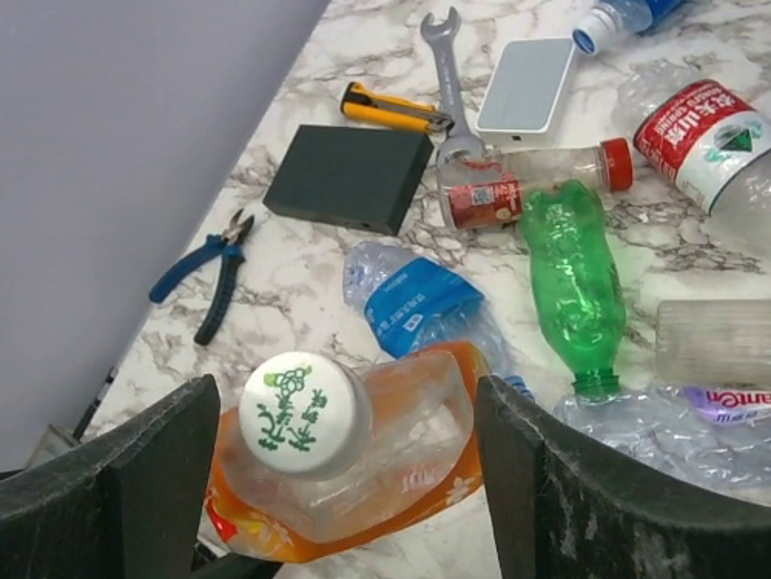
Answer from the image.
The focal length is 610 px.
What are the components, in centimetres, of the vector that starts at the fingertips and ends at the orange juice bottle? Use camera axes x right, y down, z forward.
-0.1, 1.3, -1.2

